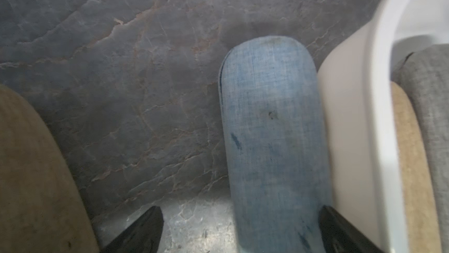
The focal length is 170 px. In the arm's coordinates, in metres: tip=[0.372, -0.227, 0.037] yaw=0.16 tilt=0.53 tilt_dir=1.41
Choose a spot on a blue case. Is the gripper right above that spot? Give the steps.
Blue case: pixel (272, 144)
Going straight down, the gripper lands at: (240, 209)
Gap right in the image: about 0.017 m
Gap up in the image: about 0.034 m
Image right, in the arm's axes = (cos(yaw), sin(yaw)) = (cos(0.16), sin(0.16)) = (0.987, 0.159)
Image up, in the arm's axes = (-sin(yaw), cos(yaw)) = (-0.159, 0.987)
Move = gap right * image right + gap up * image up = 0.017 * (0.987, 0.159) + 0.034 * (-0.159, 0.987) = (0.011, 0.036) m
Goal = tip + move = (0.372, -0.227) + (0.011, 0.036) = (0.383, -0.191) m
Distance to move = sqrt(0.011^2 + 0.036^2) = 0.038 m
Lined up (within 0.02 m)? 0.038 >= 0.02, so no
